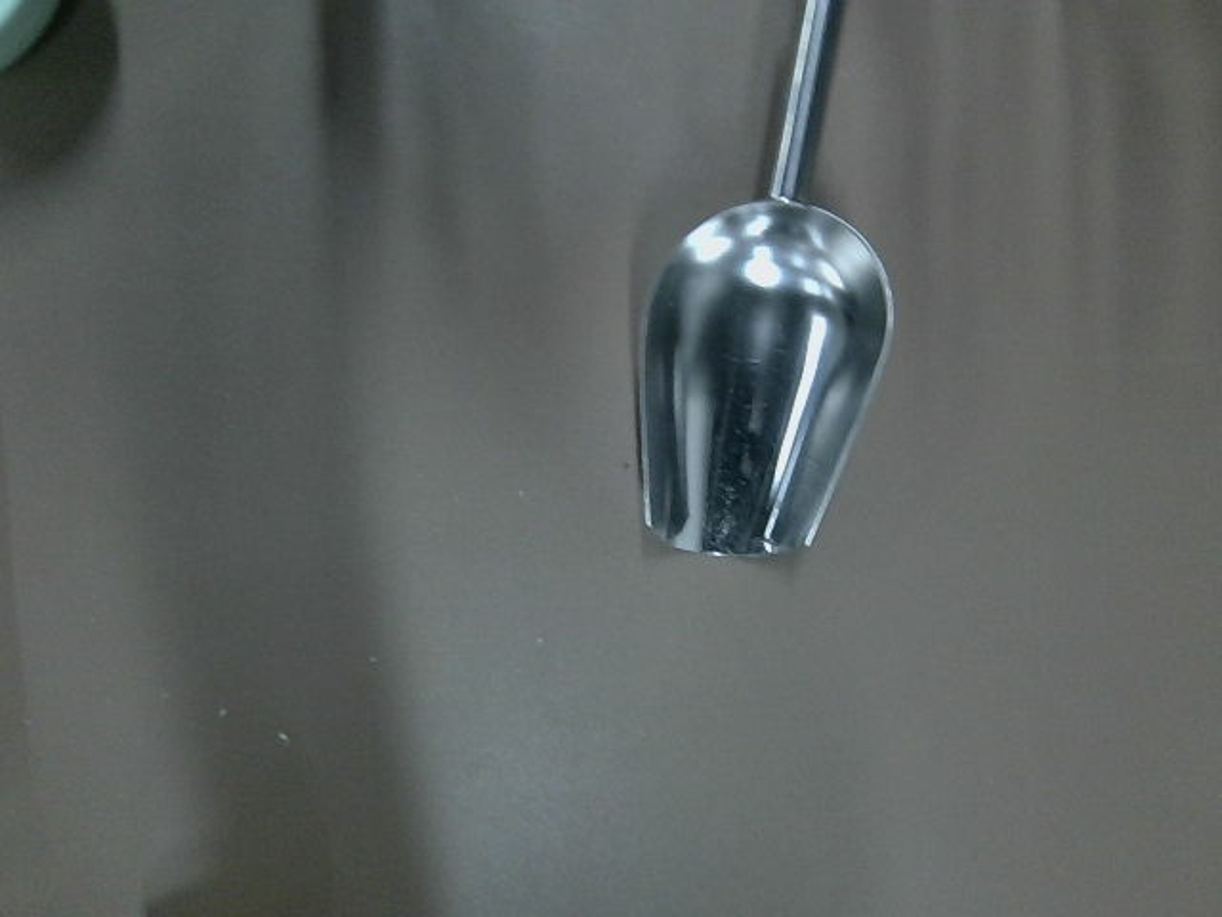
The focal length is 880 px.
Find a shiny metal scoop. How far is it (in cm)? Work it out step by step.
Position in the image: (770, 310)
Edge pixels: (681, 244), (891, 327)
Span in pixels = sqrt((891 - 681)^2 + (327 - 244)^2) = 226 px
Physical span ≈ 9.0 cm
Distance from the camera = focal length * physical span / span in pixels = 880 * 9.0 / 226 = 35.0 cm
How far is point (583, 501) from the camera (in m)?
0.376
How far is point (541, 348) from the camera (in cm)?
37.0
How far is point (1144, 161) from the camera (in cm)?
39.3
